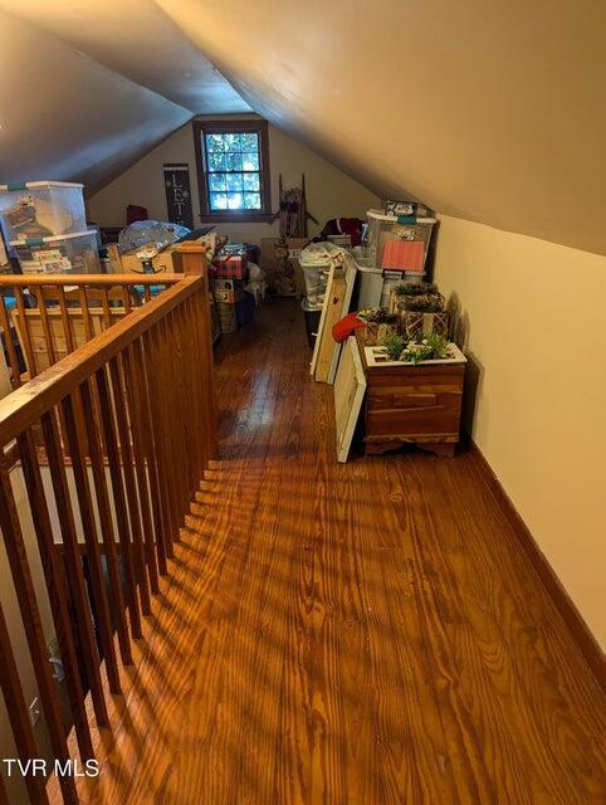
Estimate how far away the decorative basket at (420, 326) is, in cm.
286.9
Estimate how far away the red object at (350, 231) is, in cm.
596.1
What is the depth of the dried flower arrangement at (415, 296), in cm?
304.3
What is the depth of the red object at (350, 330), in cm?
338.1
